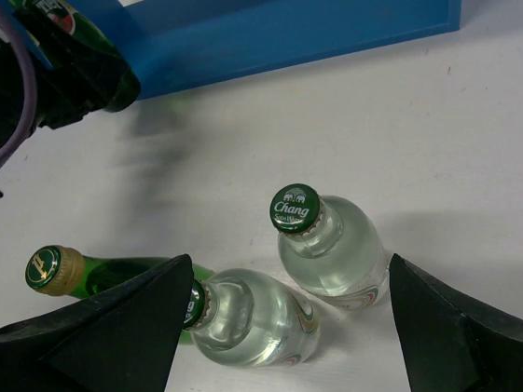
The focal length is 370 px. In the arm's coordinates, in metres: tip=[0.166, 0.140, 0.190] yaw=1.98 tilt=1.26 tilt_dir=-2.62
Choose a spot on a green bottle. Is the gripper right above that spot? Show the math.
Green bottle: pixel (57, 270)
Spot straight below the gripper: (351, 306)
Gap right in the picture: about -0.139 m
Gap up in the picture: about 0.009 m
Picture right, in the arm's axes = (cos(yaw), sin(yaw)) = (cos(1.98), sin(1.98)) = (-0.398, 0.917)
Picture up, in the arm's axes = (-sin(yaw), cos(yaw)) = (-0.917, -0.398)
Move = gap right * picture right + gap up * picture up = -0.139 * (-0.398, 0.917) + 0.009 * (-0.917, -0.398) = (0.047, -0.131) m
New position = tip + move = (0.166, 0.140) + (0.047, -0.131) = (0.213, 0.009) m
Length of the move = sqrt(0.047^2 + (-0.131)^2) = 0.139 m
Lined up (within 0.02 m)? 0.139 >= 0.02, so no
